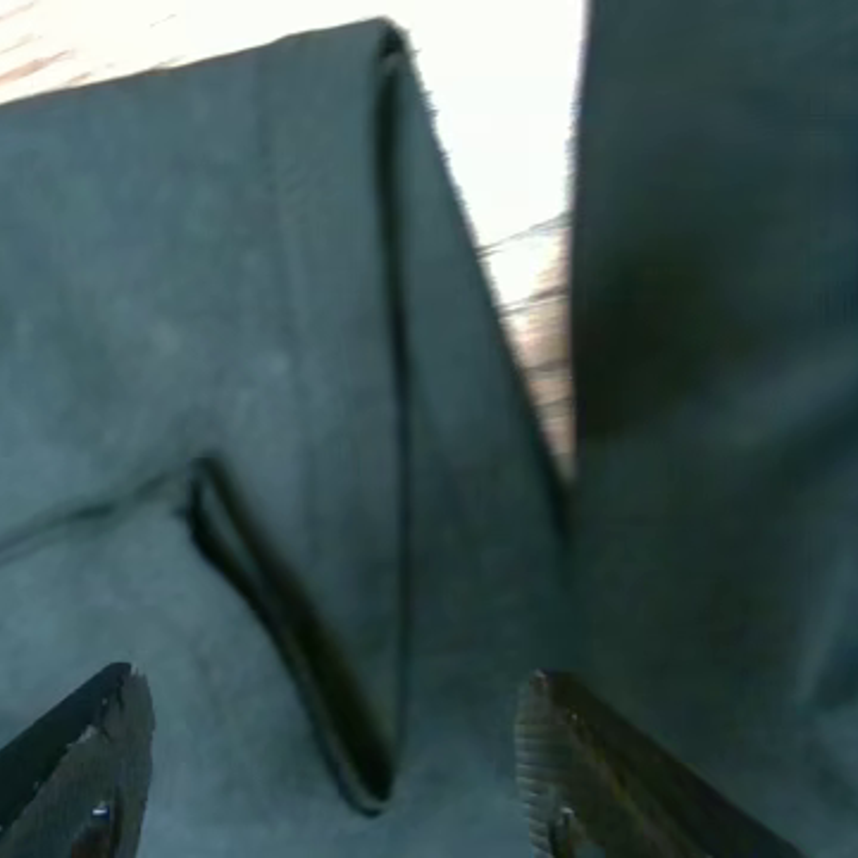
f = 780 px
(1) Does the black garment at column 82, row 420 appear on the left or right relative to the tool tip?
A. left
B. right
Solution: A.
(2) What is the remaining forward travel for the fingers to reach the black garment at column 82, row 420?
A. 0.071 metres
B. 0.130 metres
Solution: A.
